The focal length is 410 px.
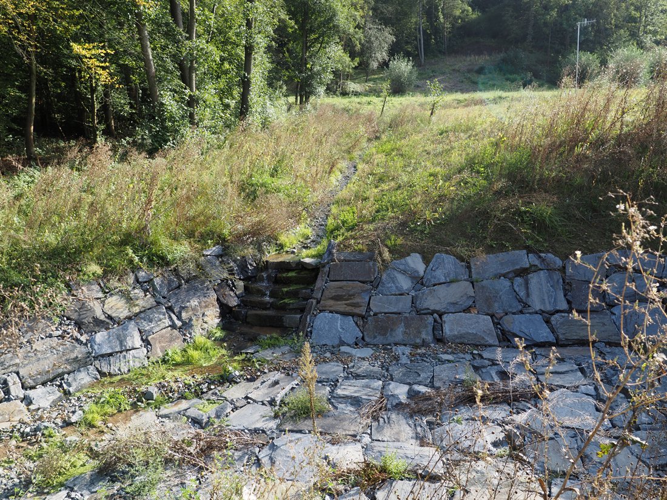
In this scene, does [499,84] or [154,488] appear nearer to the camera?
[154,488]

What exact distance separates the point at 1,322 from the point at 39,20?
8443mm

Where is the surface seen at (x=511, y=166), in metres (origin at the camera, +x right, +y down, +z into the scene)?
(2.99, -1.41, 6.92)

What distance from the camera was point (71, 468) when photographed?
3336mm

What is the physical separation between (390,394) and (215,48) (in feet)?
37.6

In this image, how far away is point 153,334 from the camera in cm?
539

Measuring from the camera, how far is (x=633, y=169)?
6.12 meters

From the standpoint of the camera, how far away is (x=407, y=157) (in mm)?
10289

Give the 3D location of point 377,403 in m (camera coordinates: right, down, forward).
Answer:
(0.42, 1.47, 3.94)

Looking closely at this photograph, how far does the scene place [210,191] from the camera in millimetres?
7316

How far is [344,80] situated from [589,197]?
27753 mm

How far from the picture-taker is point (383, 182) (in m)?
9.09

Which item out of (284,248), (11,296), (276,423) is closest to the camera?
(276,423)

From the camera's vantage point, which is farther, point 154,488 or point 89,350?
point 89,350

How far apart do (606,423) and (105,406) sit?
468cm

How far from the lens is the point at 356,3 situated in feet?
95.6

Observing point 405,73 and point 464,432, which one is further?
point 405,73

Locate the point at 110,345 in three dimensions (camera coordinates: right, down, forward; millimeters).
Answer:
(-2698, 1157, 4973)

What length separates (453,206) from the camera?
21.7 ft

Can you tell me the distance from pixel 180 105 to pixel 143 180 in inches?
161

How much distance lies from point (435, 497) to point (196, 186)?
623 centimetres

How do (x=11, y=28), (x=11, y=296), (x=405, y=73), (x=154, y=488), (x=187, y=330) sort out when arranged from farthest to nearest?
(x=405, y=73)
(x=11, y=28)
(x=187, y=330)
(x=11, y=296)
(x=154, y=488)

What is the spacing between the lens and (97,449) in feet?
11.6
